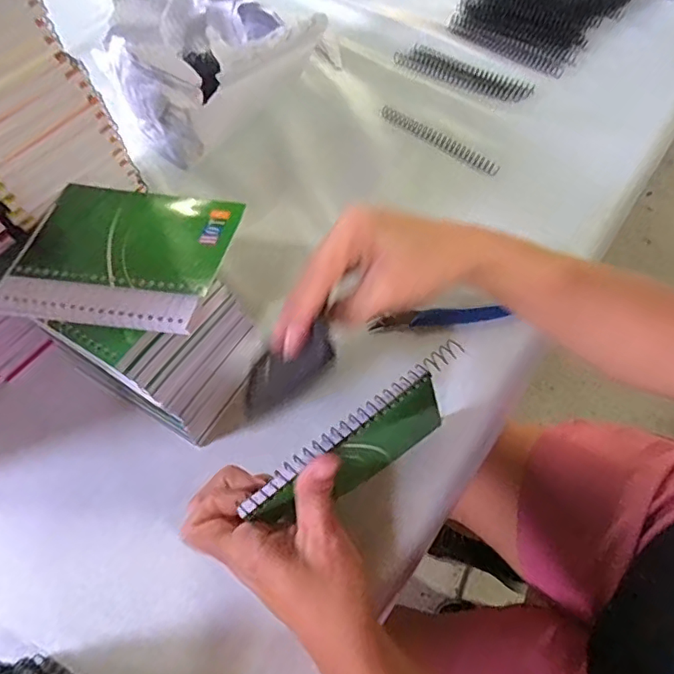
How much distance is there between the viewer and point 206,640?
355 mm

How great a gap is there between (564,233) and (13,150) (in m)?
0.429

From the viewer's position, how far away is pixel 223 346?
1.279 ft

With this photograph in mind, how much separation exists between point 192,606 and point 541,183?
443 mm

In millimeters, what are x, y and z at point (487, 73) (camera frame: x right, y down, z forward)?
(166, -292, 538)

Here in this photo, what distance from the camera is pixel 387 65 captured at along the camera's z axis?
0.581 m

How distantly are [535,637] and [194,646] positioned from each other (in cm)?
29.3

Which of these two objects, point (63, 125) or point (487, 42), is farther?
point (487, 42)

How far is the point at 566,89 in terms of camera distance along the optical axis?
533 millimetres

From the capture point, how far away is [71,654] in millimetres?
361

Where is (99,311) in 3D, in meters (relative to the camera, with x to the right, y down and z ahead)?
(-0.141, -0.018, 0.338)

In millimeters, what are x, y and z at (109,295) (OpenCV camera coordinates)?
(-136, -27, 341)

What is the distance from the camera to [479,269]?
0.302 meters

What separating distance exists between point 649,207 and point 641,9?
91.6 centimetres

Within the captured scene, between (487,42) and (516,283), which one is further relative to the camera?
(487,42)

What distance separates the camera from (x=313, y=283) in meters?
0.298

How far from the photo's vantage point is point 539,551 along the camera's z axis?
48.8cm

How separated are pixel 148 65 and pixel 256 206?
14.9 centimetres

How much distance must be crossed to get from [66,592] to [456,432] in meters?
0.272

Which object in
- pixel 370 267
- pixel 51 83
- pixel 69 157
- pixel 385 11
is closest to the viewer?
pixel 370 267

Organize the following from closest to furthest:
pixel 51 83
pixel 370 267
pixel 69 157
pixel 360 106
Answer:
1. pixel 370 267
2. pixel 51 83
3. pixel 69 157
4. pixel 360 106

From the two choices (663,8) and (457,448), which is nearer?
(457,448)

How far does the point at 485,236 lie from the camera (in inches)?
12.09
